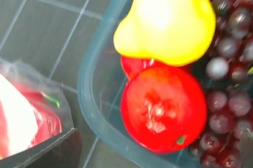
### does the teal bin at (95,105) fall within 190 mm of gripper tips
Yes.

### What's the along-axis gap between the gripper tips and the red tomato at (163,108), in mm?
66 mm.

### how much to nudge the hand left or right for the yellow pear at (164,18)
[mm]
Right: 3 mm.

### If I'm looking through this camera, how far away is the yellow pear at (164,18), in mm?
217 mm.

